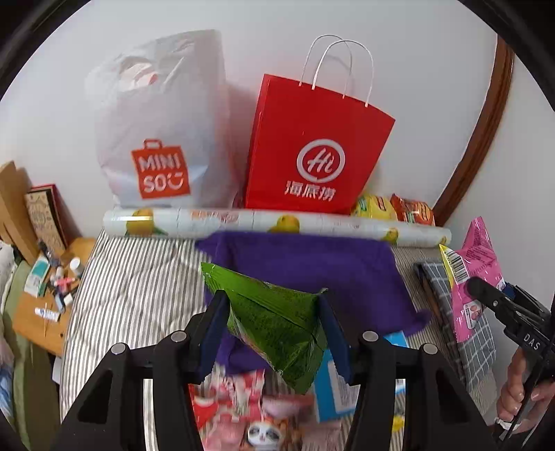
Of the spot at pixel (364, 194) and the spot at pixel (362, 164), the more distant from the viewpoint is the spot at pixel (364, 194).
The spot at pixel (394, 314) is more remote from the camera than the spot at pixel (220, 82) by 0.094 metres.
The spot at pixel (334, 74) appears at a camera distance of 0.315 metres.
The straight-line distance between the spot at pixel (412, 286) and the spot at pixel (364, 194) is 0.255 metres.
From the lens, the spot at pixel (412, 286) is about 0.399 metres away.
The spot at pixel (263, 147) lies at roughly 0.307 metres from the camera.
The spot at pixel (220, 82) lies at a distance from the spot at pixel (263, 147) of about 0.123 metres.
